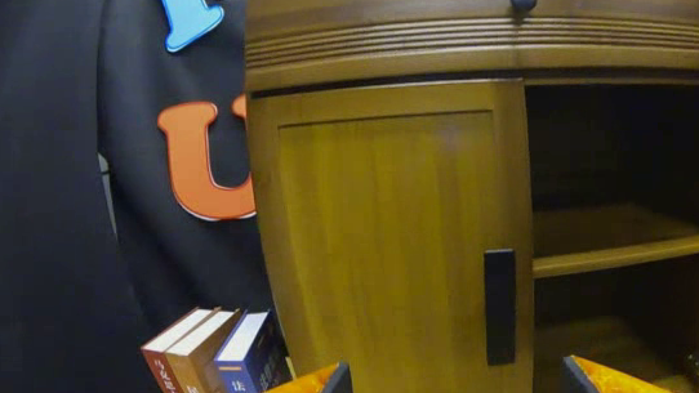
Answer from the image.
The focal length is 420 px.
Tell me how far into the scene the dark vertical handle at pixel <501, 306> sits, measured from the camera.

approx. 38.0 centimeters

Tell me the distance from the camera to the inner shelf at pixel <628, 237>.

approx. 40.3 centimeters

How far does pixel <622, 205> lie from the point of view of this shot?

approx. 56.8 centimeters

Can you estimate how far pixel <227, 289> is from the inner shelf at pixel <628, 237>?

approx. 82.1 centimeters

Which is at less depth: pixel <227, 289> or the wooden shoe cabinet at pixel <493, 27>?

the wooden shoe cabinet at pixel <493, 27>

